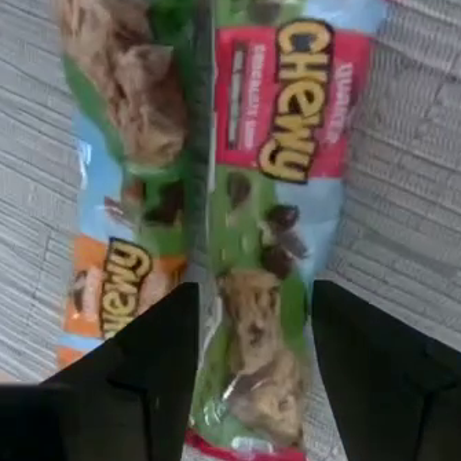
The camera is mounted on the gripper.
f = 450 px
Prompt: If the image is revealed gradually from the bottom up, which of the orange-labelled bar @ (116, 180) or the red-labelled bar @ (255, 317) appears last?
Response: the orange-labelled bar

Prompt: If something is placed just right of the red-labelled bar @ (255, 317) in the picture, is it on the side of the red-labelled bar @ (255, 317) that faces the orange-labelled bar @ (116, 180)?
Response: no

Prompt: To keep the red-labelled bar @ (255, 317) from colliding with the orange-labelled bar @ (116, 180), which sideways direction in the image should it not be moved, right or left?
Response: left

